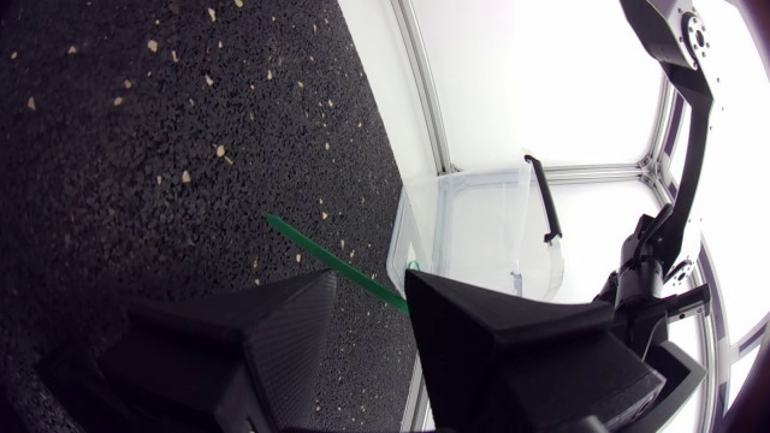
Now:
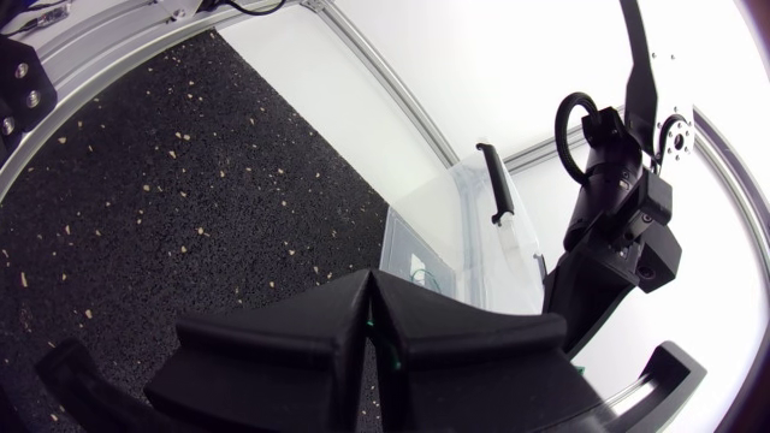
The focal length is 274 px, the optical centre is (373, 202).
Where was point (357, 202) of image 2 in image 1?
[383, 171]
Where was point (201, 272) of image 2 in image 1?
[207, 225]
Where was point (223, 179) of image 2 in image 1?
[268, 83]
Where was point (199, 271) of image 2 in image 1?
[204, 222]
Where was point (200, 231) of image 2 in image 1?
[219, 151]
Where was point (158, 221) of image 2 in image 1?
[153, 112]
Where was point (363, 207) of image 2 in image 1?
[386, 178]
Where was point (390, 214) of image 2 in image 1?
[403, 194]
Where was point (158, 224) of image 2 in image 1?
[151, 117]
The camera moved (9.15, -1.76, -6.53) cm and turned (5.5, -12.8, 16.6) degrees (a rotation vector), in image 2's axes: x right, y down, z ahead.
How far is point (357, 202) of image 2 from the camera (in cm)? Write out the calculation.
In image 1: (383, 171)
Lens distortion: small
With the camera's turn undone = (383, 171) rotated by (-5.5, 12.8, -16.6) degrees = (439, 186)
Shift in x = 439 − 357 = 82 px
Pixels from centre = 439 − 373 = 66 px
Depth = (focal length × move right − pixels from centre × move ahead) ÷ shift = (274 × 9.15 − 66 × (-6.53)) ÷ 82 = (2507.1 − (-430.98)) ÷ 82 = 2938.08 ÷ 82 = 35.8 cm
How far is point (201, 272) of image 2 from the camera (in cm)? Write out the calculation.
In image 1: (207, 225)
Lens distortion: too large to triangulate
Estimated depth ≈ 17.3 cm
